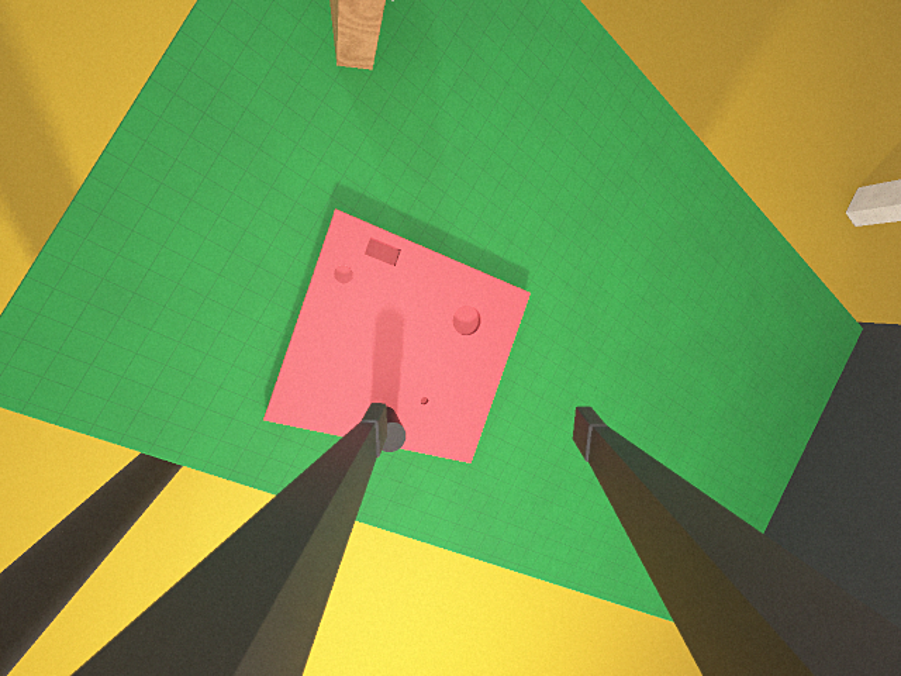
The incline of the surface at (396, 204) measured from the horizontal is 0 degrees.
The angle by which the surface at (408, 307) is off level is 0 degrees.
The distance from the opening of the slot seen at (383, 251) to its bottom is 0.9cm.
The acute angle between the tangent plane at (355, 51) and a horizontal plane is 90 degrees.
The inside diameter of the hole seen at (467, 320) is 3.0cm.
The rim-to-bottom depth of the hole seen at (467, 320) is 0.6cm.
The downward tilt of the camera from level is 70 degrees.
